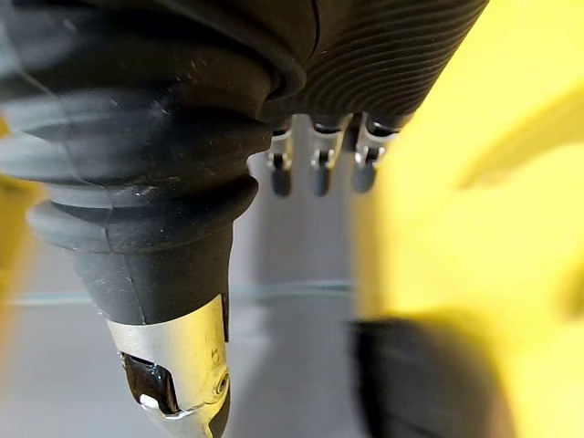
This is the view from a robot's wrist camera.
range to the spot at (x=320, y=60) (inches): 2.8
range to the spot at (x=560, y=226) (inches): 6.3
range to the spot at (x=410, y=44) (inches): 2.7
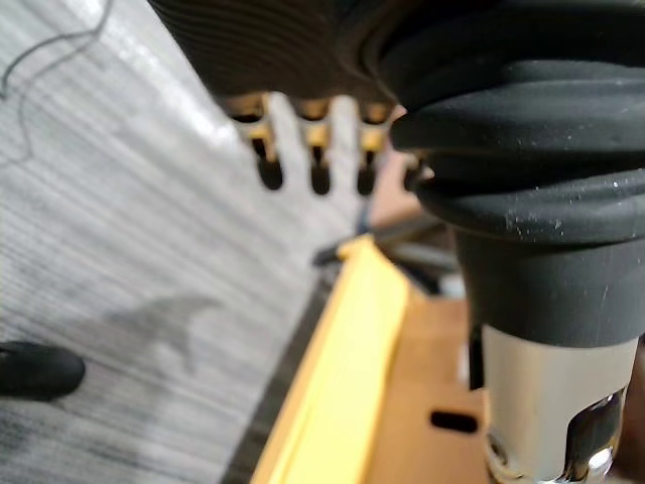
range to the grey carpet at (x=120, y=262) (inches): 20.8
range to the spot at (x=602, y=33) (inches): 1.7
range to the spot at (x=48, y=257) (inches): 18.5
